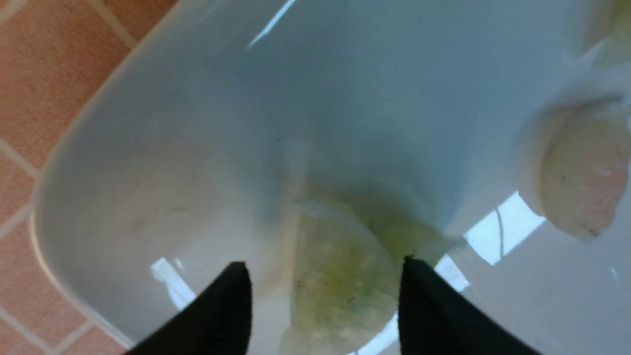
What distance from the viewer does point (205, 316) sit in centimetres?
8.6

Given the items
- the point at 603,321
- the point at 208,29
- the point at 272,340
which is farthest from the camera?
the point at 603,321

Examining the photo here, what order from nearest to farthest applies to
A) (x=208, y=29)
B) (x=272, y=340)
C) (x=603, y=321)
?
(x=208, y=29)
(x=272, y=340)
(x=603, y=321)

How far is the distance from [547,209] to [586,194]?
1.3 cm

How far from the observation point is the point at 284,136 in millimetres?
131

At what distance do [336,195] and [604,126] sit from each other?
0.088 metres

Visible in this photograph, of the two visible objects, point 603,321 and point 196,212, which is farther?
point 603,321

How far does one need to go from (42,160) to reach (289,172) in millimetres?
71

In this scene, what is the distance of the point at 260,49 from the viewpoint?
0.119 m

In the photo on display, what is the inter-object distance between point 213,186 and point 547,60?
0.108m

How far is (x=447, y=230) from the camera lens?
0.490 ft

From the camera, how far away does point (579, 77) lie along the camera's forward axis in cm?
13.9

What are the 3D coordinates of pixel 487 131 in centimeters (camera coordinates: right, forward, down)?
(5.3, 14.1, -1.6)

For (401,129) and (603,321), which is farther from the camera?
(603,321)

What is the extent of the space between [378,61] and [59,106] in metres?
0.091

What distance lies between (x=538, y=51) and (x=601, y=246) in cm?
7.8

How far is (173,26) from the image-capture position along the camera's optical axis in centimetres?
10.2

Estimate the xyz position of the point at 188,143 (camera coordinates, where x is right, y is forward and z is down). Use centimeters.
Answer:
(-3.6, 12.4, -1.1)

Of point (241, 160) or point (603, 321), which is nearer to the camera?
point (241, 160)

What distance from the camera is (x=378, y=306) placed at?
126mm

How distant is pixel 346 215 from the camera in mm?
137

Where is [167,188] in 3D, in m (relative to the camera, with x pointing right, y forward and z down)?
(-0.042, 0.126, 0.002)

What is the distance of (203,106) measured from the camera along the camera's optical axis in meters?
0.120
